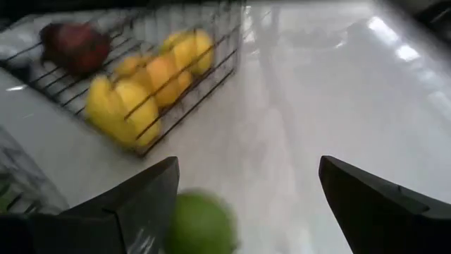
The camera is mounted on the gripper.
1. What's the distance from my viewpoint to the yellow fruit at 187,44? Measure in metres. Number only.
0.250
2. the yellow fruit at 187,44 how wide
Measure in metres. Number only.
0.055
